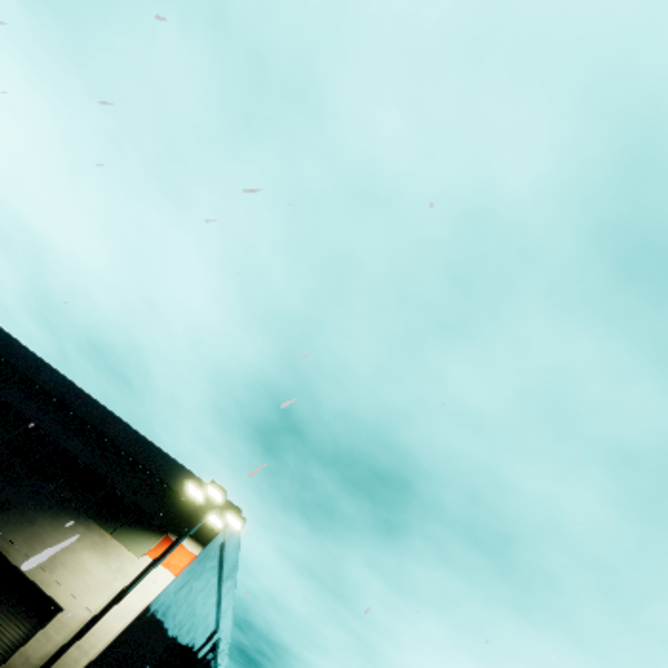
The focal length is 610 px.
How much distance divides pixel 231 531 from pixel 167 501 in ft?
8.91

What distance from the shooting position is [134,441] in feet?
79.2

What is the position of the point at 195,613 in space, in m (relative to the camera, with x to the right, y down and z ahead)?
(-6.16, 12.55, 25.26)

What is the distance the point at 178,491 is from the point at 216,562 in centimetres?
369

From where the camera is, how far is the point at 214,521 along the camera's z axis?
21590mm

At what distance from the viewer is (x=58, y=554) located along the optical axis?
20554 millimetres

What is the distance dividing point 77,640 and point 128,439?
8.56m

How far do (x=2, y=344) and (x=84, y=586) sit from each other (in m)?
11.8

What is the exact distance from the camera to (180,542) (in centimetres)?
1969

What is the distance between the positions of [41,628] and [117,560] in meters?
3.10

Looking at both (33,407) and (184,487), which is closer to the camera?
(184,487)

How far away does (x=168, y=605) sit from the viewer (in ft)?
72.1

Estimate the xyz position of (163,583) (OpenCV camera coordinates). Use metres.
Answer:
(-5.98, 8.87, 20.16)

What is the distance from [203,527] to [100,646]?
5.15 metres

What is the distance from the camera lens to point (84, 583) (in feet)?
65.5

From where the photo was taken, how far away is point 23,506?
21.7 metres

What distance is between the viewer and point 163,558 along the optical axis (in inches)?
754

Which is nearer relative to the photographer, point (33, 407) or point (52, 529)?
point (52, 529)

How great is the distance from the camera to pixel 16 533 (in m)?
20.9

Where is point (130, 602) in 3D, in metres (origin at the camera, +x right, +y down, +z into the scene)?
(-6.90, 9.25, 19.51)
